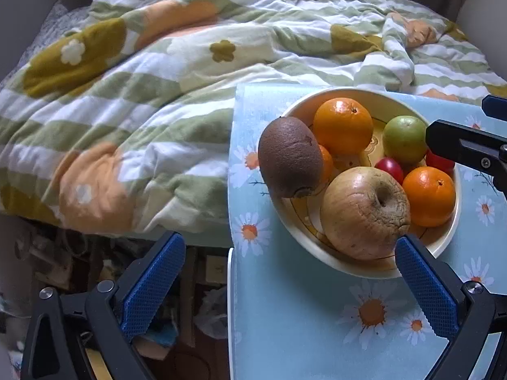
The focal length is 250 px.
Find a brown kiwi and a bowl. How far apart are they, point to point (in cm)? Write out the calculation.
Brown kiwi: pixel (289, 150), depth ≈ 17.5 cm
Bowl: pixel (312, 240), depth ≈ 18.3 cm
Offset across the image ≈ 6.9 cm
Depth offset = 18.3 − 17.5 = 0.8 cm
Straight-line distance = √(offset across the image² + depth offset²) = √(6.9² + 0.8²) = 6.9 cm
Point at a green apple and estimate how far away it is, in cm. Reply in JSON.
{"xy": [404, 134], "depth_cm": 22.1}
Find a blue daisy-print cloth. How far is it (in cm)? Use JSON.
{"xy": [332, 350], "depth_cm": 16.1}
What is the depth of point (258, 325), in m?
0.17
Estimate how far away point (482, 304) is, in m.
0.05
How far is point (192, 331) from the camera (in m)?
0.57
